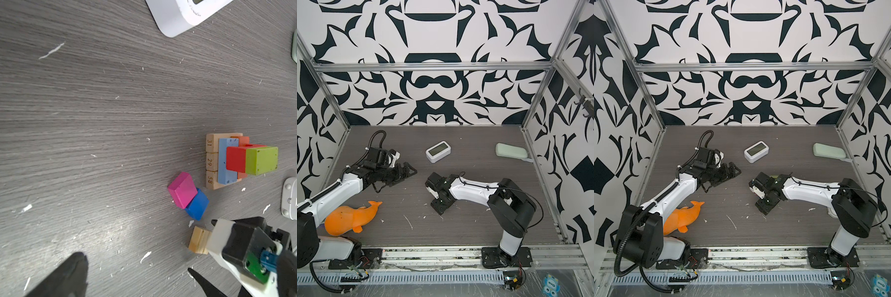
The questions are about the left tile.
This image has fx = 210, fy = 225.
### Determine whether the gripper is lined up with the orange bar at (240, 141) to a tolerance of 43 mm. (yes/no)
No.

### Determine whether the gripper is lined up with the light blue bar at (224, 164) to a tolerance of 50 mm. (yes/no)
No.

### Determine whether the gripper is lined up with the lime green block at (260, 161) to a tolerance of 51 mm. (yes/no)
No.

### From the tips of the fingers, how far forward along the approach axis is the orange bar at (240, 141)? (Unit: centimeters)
21.5 cm.

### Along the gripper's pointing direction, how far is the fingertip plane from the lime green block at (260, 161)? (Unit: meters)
0.158 m.

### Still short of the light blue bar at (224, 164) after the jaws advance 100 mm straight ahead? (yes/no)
Yes.

